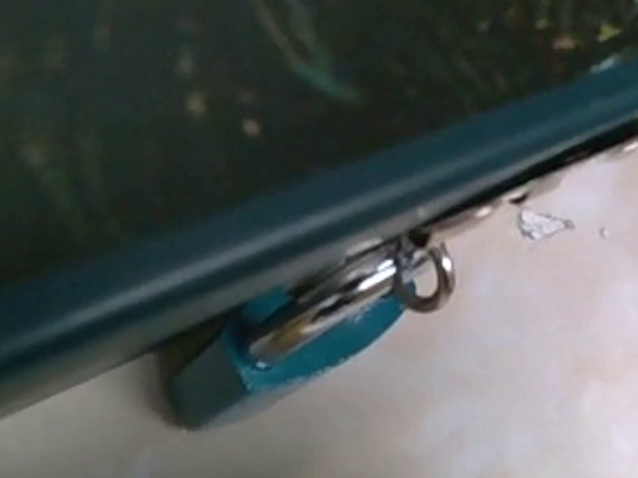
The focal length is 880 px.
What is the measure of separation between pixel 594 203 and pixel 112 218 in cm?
12.9

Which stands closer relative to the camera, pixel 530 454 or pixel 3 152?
pixel 3 152

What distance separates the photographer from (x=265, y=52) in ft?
0.136

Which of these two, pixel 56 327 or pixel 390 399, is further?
pixel 390 399

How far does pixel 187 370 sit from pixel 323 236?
0.066m

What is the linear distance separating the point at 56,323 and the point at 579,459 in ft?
0.380

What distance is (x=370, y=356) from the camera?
124 millimetres

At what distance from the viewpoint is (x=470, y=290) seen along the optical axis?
0.135 meters

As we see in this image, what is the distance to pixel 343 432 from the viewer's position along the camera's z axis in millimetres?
119

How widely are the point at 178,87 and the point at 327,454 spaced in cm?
8.6

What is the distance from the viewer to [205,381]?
0.330 ft

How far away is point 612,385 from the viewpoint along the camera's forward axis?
14.1 centimetres

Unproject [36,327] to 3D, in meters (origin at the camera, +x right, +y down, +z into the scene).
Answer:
(-0.011, 0.003, 0.035)

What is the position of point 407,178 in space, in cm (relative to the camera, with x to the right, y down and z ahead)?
(0.4, -0.3, 4.3)

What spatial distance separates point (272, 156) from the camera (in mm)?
40

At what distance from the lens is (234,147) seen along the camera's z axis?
0.129ft

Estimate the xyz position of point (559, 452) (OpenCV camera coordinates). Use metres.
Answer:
(0.037, 0.033, 0.133)

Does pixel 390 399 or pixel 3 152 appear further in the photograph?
pixel 390 399

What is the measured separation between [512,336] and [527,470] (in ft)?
0.067

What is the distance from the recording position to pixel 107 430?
10.6 cm
